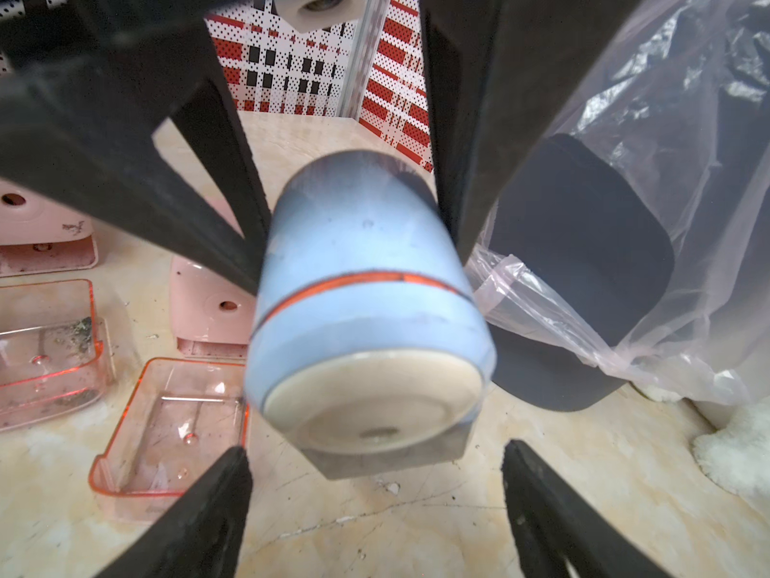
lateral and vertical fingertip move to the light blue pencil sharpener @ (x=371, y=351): left 0.0 inches and up 2.1 inches
